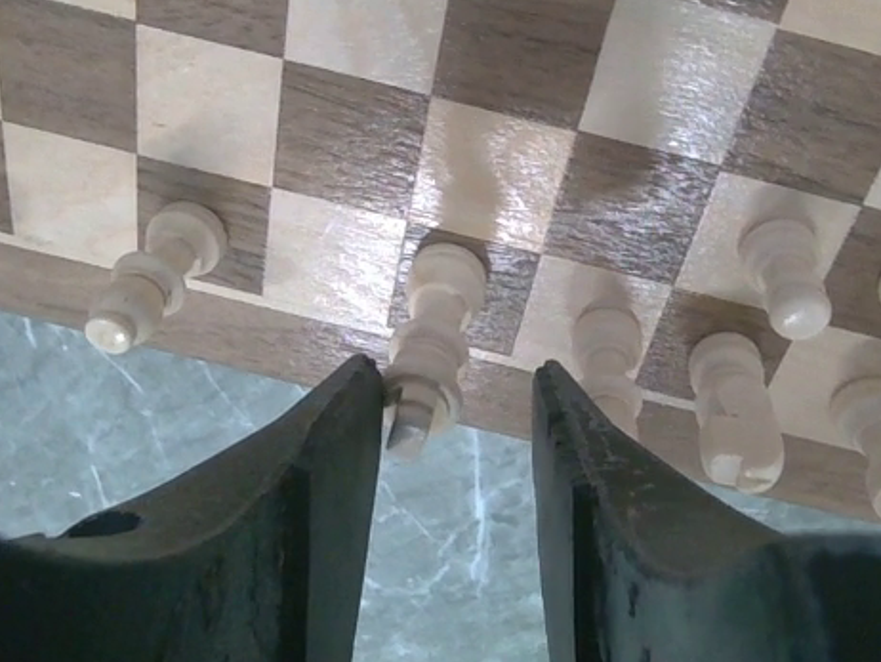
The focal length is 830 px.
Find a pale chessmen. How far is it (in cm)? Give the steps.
Location: (185, 235)
Edges: (124, 256), (182, 302)
Size in the image = sqrt((182 - 124)^2 + (302 - 256)^2) = 74 px
True size: about 1.5 cm
Depth = focal length * true size / size in the image = 830 * 1.5 / 74 = 16.8 cm
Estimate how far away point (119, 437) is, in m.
0.263
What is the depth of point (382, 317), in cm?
19.7
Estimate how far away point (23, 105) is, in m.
0.177
